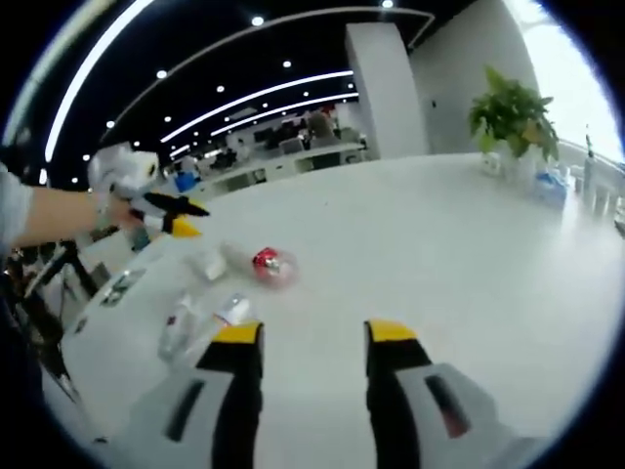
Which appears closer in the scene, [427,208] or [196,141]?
[427,208]

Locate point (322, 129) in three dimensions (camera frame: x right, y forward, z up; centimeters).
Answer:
(16.5, 333.0, 185.0)

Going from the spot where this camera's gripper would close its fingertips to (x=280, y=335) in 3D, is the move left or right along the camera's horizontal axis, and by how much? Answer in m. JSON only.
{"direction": "left", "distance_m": 0.046}

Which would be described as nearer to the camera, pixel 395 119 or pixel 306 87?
pixel 395 119

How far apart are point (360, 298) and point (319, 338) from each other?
6.7 centimetres

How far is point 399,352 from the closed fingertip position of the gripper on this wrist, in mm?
61

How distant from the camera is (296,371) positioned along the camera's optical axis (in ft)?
0.495

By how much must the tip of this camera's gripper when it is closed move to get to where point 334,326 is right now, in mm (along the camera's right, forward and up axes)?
(10, 64, -41)

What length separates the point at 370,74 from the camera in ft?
6.001

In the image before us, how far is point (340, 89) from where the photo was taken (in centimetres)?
363.9

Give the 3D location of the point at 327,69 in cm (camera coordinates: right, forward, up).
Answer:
(28.8, 319.4, 333.2)

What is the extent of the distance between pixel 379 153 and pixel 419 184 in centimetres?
200.8

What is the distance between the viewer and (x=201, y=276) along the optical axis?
13.32 inches

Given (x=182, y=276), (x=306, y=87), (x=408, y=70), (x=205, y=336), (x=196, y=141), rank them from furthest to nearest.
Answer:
(x=196, y=141) > (x=306, y=87) > (x=408, y=70) > (x=182, y=276) > (x=205, y=336)

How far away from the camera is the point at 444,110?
6.603 feet

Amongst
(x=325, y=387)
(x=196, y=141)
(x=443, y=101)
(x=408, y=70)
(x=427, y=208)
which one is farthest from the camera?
(x=196, y=141)

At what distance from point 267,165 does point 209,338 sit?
7.855 ft

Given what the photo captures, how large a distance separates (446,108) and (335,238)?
9.594 feet

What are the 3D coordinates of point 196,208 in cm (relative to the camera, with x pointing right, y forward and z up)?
(-21.3, 32.8, 4.4)

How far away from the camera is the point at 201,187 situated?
2.463 metres

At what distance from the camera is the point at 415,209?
40.0 cm

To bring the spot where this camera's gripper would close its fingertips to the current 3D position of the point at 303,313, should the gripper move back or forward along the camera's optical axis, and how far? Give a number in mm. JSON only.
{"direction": "forward", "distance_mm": 91}

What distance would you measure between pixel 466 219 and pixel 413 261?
0.594 ft

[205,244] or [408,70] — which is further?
[408,70]

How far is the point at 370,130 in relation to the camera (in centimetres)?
236.9

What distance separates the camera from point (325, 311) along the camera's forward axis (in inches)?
8.44

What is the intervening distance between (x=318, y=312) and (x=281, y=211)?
0.402 metres
